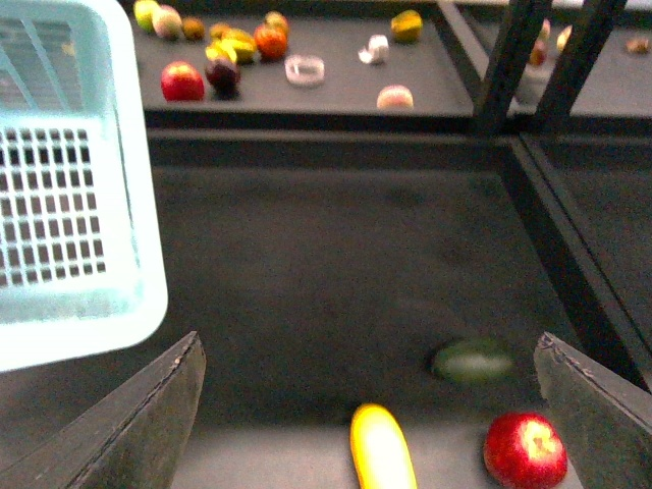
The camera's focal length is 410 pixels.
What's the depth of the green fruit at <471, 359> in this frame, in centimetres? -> 46.8 cm.
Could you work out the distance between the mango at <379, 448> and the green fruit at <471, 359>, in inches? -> 6.0 in.
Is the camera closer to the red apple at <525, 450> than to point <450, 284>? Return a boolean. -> True
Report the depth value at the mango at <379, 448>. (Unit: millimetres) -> 399 mm.
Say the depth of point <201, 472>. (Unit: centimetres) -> 42.9 cm.
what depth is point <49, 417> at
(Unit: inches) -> 17.7 in.
